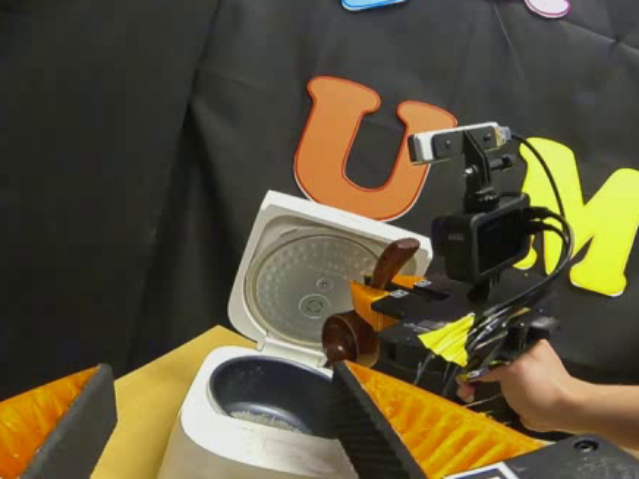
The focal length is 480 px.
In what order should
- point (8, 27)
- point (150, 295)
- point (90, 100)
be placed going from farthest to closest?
point (150, 295) → point (90, 100) → point (8, 27)

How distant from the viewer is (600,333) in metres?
0.82

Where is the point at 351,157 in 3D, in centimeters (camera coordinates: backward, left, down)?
(-89.9, -6.4, -17.9)

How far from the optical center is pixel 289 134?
914 mm

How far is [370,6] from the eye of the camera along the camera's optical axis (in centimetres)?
86.5

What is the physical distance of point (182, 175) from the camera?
942 millimetres

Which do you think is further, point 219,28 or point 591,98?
point 219,28

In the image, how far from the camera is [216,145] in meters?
0.91

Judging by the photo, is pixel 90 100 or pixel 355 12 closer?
pixel 90 100

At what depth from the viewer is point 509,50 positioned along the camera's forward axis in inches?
32.08

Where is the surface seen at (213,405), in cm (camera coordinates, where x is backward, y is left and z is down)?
(-44.8, 10.1, 19.7)

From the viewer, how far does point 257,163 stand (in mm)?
917

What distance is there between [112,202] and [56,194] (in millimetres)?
130

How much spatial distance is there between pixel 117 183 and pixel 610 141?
978mm

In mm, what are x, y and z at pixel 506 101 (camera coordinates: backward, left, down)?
(-837, -379, -289)

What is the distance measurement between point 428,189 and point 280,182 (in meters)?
0.29

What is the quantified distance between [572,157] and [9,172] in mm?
1011

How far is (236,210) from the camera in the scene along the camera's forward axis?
36.57 inches

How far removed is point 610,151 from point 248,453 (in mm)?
867

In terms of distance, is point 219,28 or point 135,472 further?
point 219,28

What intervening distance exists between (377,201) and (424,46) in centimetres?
36.9

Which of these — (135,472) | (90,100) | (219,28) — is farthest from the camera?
(219,28)

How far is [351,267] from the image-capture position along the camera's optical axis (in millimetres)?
563
